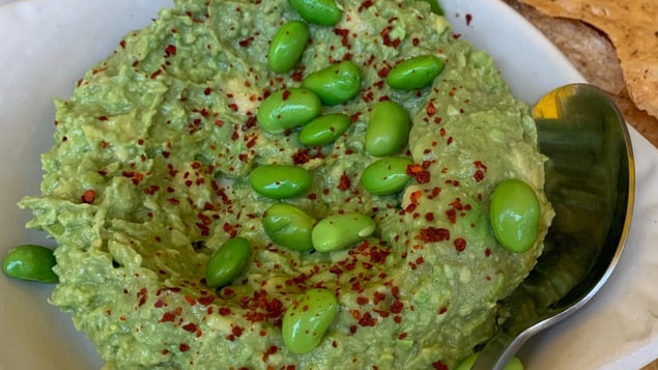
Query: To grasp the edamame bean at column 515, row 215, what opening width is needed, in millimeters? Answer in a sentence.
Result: It measures about 10 mm.
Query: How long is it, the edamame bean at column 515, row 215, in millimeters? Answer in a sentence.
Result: I'd put the edamame bean at column 515, row 215 at 14 mm.
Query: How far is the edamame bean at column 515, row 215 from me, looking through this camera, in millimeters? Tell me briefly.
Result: 226 mm, roughly.
